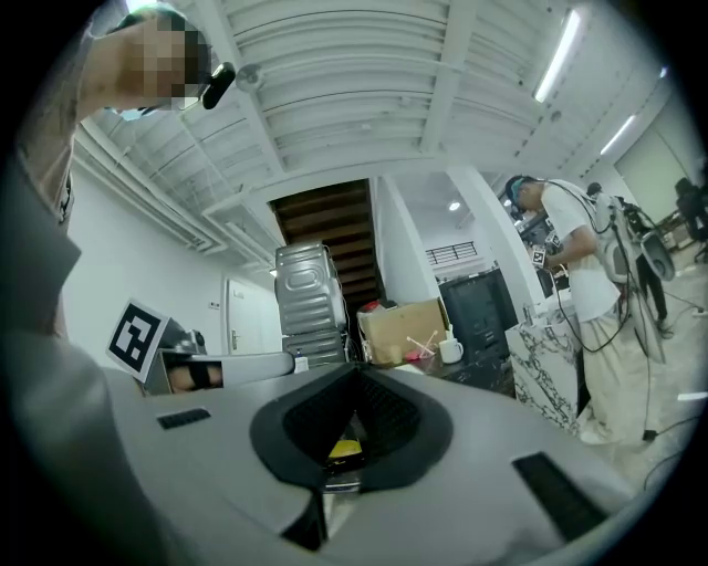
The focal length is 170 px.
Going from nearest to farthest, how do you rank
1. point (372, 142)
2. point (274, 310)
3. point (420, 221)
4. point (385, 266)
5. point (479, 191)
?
point (479, 191), point (372, 142), point (385, 266), point (274, 310), point (420, 221)

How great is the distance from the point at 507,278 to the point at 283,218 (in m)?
2.608

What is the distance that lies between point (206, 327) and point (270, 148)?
2348mm

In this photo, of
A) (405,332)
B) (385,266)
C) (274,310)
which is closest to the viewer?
(405,332)

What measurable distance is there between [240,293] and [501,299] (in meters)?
3.809

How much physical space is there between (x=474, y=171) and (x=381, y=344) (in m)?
2.008

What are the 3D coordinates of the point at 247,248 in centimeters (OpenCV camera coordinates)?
(-161.4, -50.7, 220.9)

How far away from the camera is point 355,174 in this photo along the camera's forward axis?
1.581 meters

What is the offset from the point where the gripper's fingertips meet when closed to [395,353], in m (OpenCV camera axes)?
(0.241, 0.366, 0.818)

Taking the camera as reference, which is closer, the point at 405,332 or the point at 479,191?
the point at 405,332

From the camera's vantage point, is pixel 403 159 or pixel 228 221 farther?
pixel 228 221

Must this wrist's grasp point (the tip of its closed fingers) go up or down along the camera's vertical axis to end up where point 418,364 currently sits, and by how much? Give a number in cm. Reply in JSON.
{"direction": "down", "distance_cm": 37.1}

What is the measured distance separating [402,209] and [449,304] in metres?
1.013

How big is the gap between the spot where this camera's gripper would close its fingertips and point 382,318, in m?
0.981

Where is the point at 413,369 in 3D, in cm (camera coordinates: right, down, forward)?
(27.5, 42.0, 72.3)

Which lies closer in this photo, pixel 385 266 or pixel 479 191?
pixel 479 191

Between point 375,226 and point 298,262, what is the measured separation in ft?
5.151

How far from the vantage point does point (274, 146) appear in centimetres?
120.8

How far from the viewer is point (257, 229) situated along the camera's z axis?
2.172m

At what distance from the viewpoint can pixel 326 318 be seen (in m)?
1.297

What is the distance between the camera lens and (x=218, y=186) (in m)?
1.410

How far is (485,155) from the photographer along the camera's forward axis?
1.576 metres

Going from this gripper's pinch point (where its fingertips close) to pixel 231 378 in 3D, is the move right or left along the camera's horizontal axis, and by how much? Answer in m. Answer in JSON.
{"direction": "left", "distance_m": 0.100}

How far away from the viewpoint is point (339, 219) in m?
2.087

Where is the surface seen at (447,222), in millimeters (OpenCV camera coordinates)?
(3947, -2559, 6433)

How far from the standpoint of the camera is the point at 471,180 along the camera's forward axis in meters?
1.365

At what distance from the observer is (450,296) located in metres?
1.413
